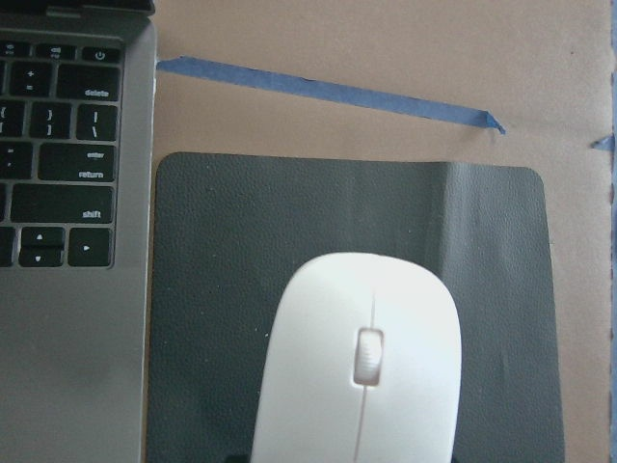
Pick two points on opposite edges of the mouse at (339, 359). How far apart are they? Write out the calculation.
Actual size ≈ 5.3 cm
Edge pixels: (267, 356), (460, 364)
Size in the image = sqrt((460 - 267)^2 + (364 - 356)^2) = 193 px
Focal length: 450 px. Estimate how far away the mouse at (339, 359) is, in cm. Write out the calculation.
Depth = focal length * actual size / size in the image = 450 * 5.3 / 193 = 12.4 cm
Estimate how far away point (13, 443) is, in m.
0.180
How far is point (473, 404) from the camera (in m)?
0.227
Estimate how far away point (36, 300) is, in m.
0.188
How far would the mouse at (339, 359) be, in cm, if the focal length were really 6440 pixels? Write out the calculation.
Depth = focal length * actual size / size in the image = 6440 * 5.3 / 193 = 176.8 cm
